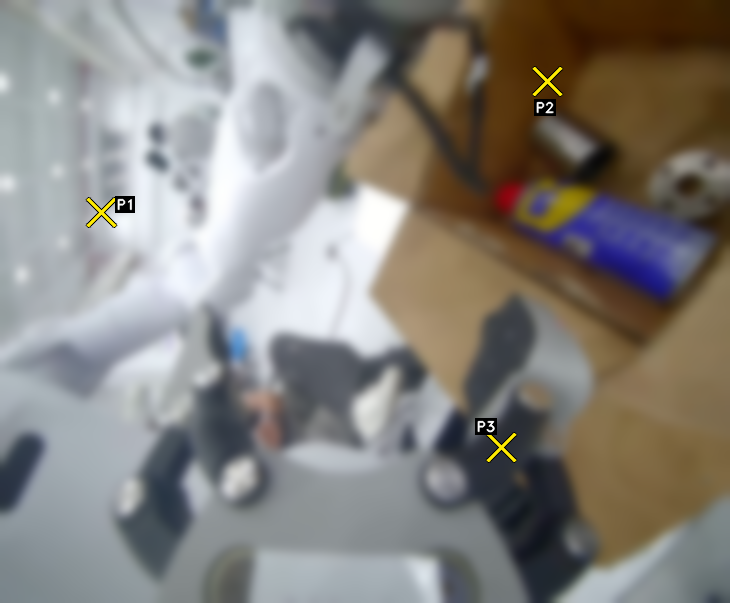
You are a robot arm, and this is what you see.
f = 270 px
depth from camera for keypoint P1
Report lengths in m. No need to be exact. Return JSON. {"estimate_m": 5.25}
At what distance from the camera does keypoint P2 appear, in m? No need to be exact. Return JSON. {"estimate_m": 0.27}
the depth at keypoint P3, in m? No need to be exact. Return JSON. {"estimate_m": 0.06}
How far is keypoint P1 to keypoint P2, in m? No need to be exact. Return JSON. {"estimate_m": 7.41}
